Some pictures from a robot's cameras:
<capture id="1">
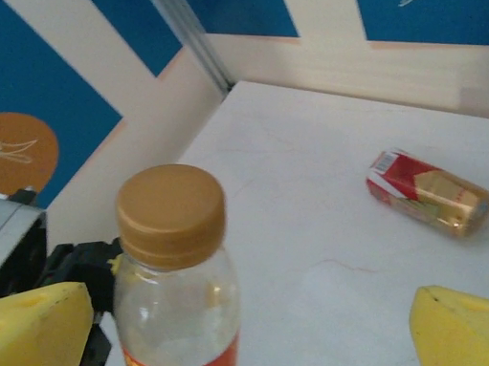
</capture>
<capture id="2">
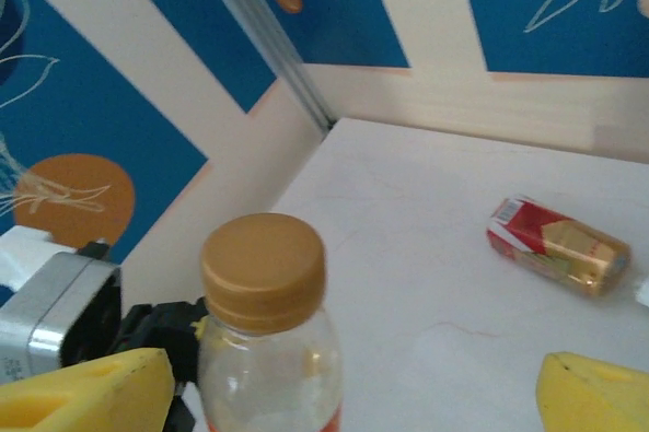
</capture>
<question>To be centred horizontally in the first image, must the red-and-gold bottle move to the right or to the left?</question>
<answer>left</answer>
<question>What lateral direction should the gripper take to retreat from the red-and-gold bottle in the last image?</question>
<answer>left</answer>
